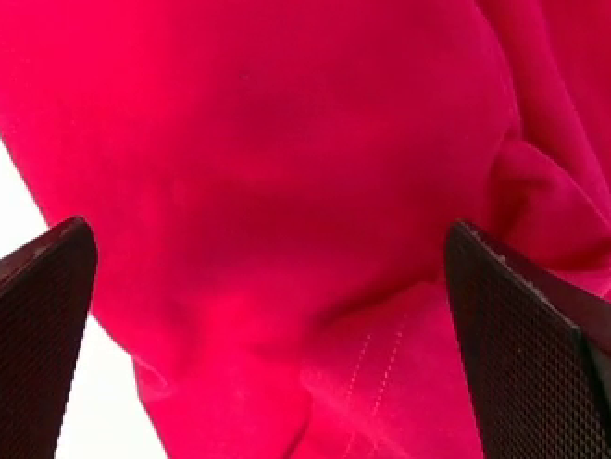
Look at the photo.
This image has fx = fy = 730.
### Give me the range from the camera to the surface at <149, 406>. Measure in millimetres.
215 millimetres

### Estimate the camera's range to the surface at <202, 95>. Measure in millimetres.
174 millimetres

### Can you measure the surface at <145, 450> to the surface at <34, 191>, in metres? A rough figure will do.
0.09 metres

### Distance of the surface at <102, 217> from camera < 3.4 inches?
nope

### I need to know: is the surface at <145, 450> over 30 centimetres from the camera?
nope

